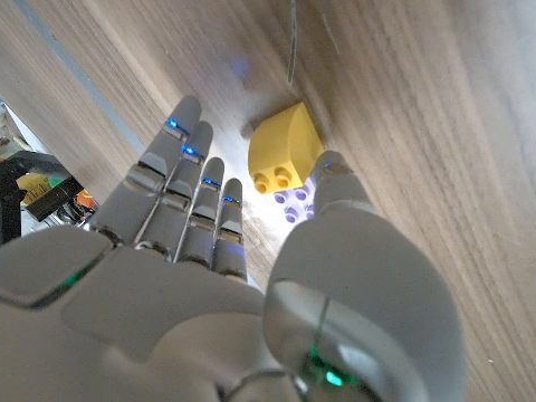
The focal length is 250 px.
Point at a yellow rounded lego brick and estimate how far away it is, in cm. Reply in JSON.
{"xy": [289, 145], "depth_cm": 12.7}
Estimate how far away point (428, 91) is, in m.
0.114
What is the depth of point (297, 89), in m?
0.145
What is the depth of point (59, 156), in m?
0.423
